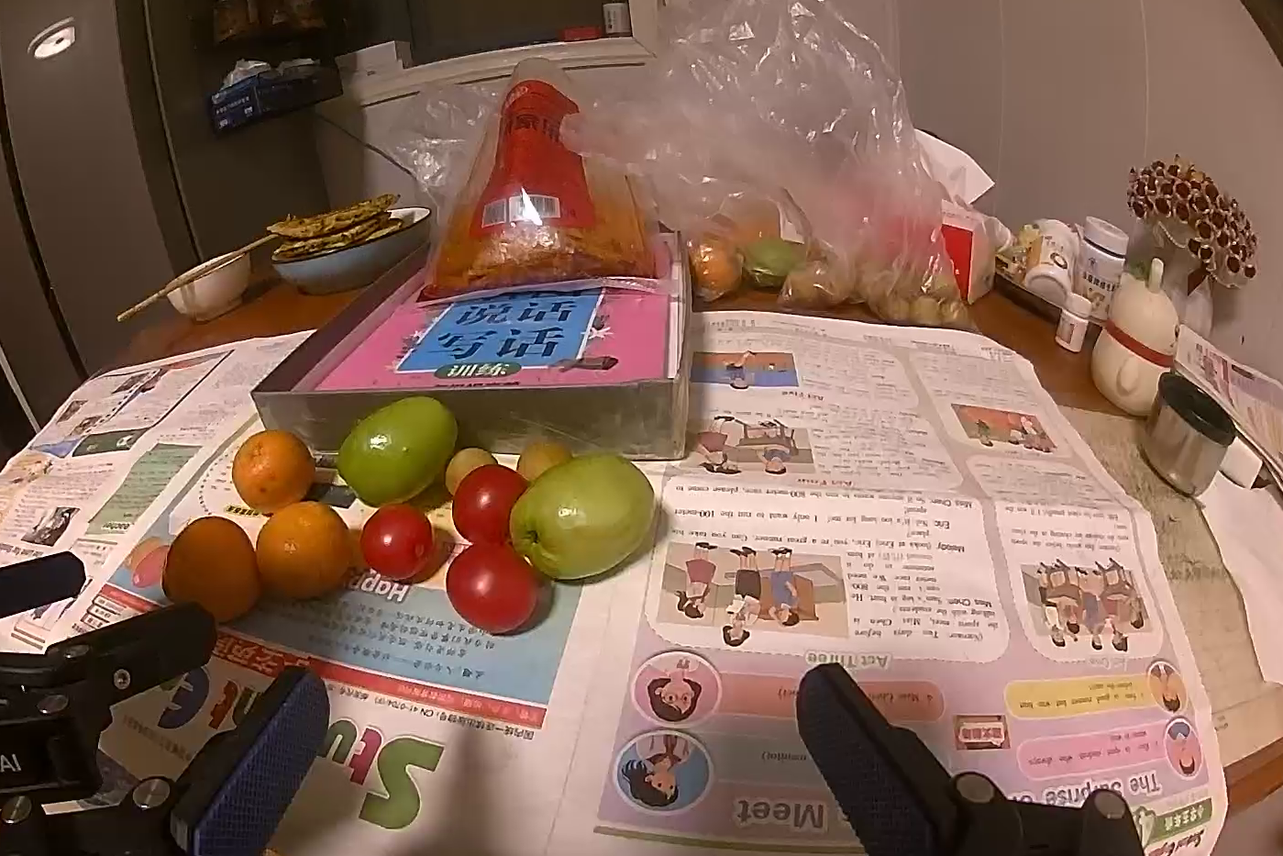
Prompt: In the image, should the snack bag at pixel (537, 214) move up or down to reach the tomato at pixel (492, 586)?
Response: down

Prompt: Quick one: is the tomato at pixel (492, 586) farther from the lens than the snack bag at pixel (537, 214), or closer?
Response: closer

Prompt: To reach the green fruit at pixel (583, 516), which vertical direction in the picture must the snack bag at pixel (537, 214) travel?
Response: down

Prompt: Can you confirm whether the tomato at pixel (492, 586) is narrower than 1 centimetre? Write 1 for yes and 0 for no.
Response: 0

Prompt: Along the camera's depth axis, is the snack bag at pixel (537, 214) closer or farther than the green fruit at pixel (583, 516)?
Response: farther

